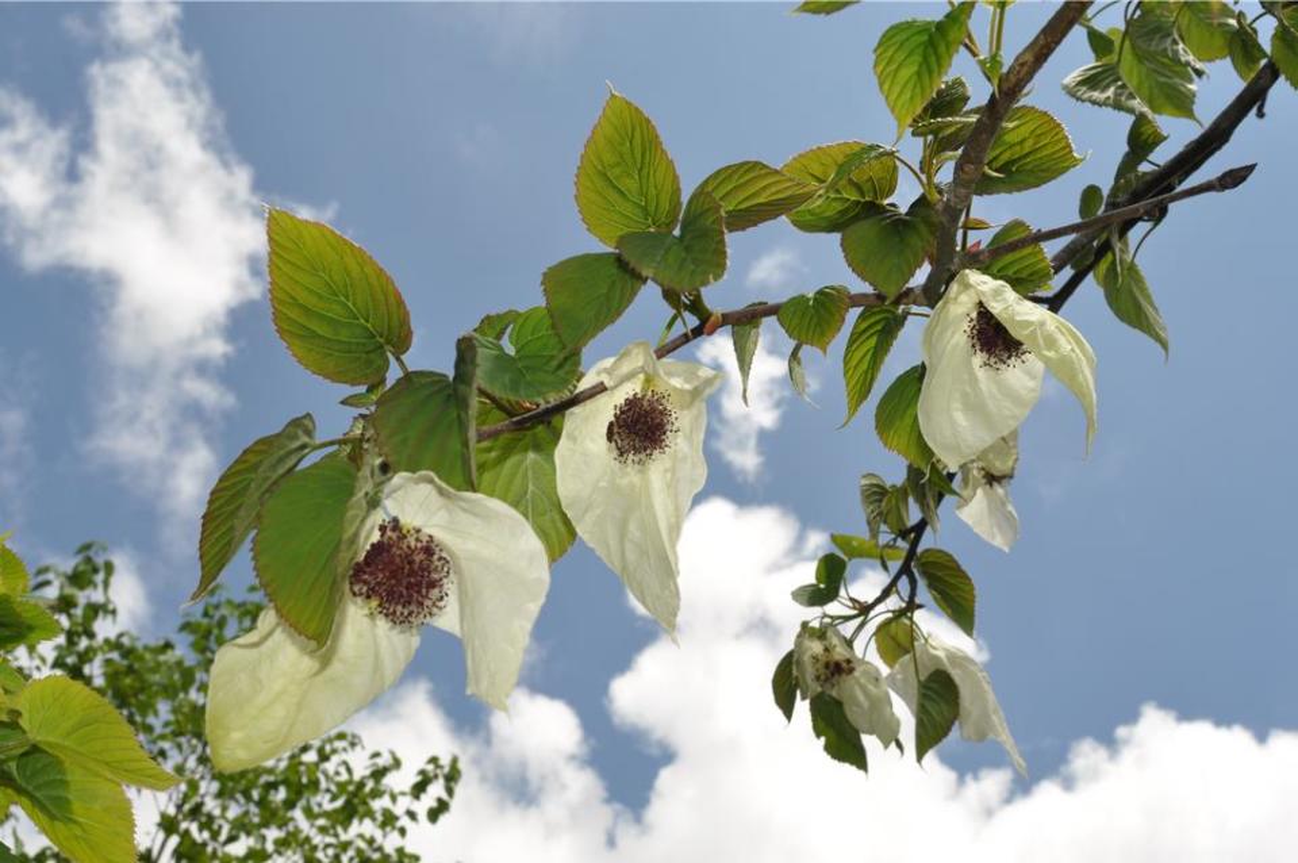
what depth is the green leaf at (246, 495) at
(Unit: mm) Looks like 535 mm.
